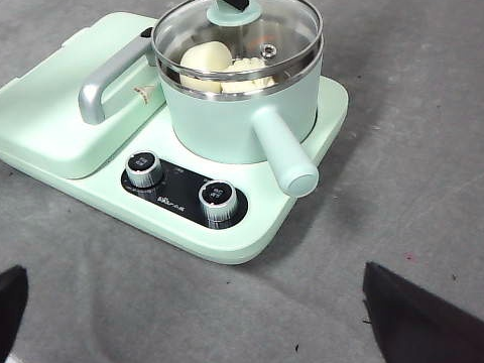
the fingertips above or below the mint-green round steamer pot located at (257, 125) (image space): Below.
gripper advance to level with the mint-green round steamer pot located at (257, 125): 27.3 cm.
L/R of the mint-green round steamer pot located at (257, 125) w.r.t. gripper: Right.
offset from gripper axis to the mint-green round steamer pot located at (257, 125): Right 5.4 cm, then down 3.3 cm.
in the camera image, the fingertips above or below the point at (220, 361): Above.
